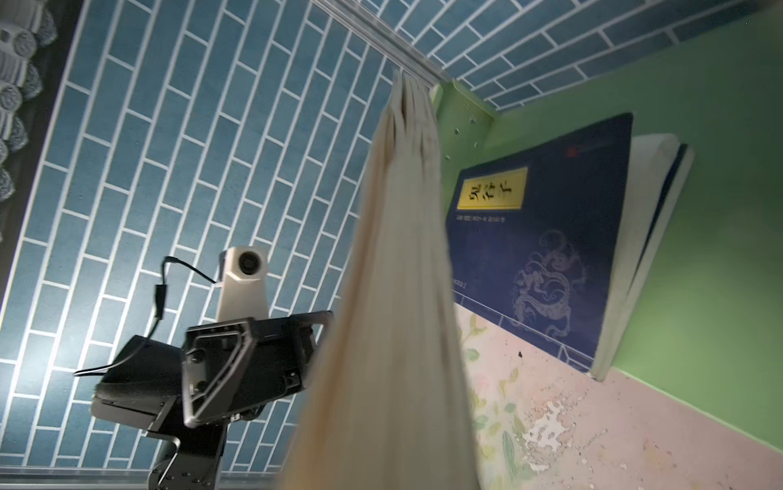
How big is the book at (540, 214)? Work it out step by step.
Actual size ≈ 18.4 cm
Edges: (458, 180), (651, 262)
Size in the image = √((651 − 458)² + (262 − 180)²) = 210 px
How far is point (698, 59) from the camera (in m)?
0.167
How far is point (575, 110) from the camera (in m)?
0.235
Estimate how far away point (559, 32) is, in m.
0.404
